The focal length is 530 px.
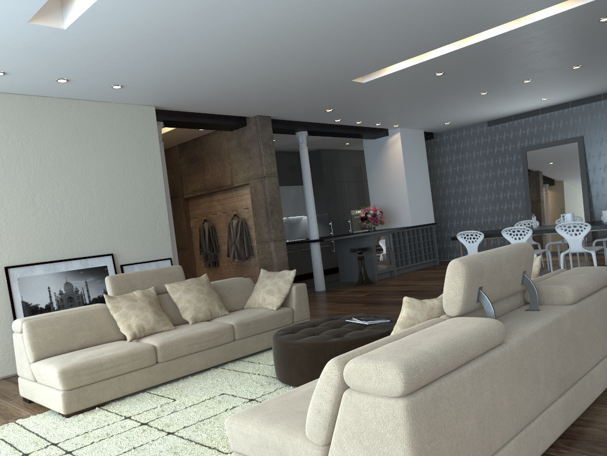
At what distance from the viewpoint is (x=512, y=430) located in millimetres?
2121

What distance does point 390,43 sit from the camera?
5584mm

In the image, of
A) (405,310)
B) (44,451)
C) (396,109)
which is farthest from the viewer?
(396,109)

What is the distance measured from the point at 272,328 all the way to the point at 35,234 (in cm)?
286

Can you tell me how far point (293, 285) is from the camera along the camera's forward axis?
544 cm

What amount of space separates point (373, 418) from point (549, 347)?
3.83ft

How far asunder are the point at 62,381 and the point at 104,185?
10.3 feet

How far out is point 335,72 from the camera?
6.41 meters

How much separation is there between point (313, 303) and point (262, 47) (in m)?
4.16

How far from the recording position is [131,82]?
5851 millimetres

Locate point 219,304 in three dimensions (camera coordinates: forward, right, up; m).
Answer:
(5.21, -0.83, -0.76)

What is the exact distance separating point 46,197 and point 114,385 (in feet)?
9.27

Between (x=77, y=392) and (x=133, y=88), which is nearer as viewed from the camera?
(x=77, y=392)

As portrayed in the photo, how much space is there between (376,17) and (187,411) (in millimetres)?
3702

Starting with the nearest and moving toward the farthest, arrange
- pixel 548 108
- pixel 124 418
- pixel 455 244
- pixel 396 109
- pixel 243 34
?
pixel 124 418 < pixel 243 34 < pixel 396 109 < pixel 548 108 < pixel 455 244

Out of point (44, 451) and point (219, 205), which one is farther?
point (219, 205)

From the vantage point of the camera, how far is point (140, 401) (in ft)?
12.9

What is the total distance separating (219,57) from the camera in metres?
5.39

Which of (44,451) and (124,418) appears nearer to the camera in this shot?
(44,451)

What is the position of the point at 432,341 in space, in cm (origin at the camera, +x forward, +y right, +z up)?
(191, 47, -41)

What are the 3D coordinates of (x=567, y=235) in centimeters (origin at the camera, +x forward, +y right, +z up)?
(687, 345, -10)

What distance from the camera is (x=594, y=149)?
10053 millimetres

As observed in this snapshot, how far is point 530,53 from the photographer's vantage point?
661 cm
